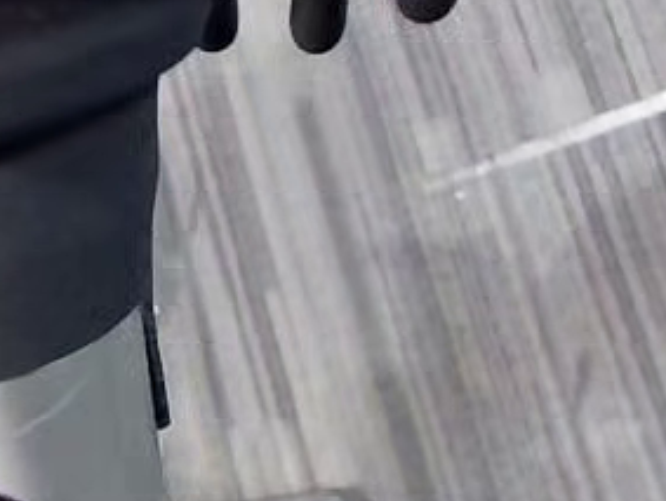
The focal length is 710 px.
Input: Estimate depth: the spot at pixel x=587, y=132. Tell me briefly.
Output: The spot at pixel x=587, y=132 sits about 61.9 cm away.
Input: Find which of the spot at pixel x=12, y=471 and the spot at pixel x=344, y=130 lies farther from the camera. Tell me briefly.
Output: I think the spot at pixel x=344, y=130.
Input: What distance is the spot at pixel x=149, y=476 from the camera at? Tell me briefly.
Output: Close to 7.3 cm.
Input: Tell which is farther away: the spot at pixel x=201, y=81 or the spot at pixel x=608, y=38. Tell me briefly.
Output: The spot at pixel x=201, y=81 is further.
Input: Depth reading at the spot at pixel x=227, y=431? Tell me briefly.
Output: 81.7 cm.
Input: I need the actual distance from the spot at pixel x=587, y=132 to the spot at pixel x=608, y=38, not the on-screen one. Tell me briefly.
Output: That's roughly 7.7 cm.
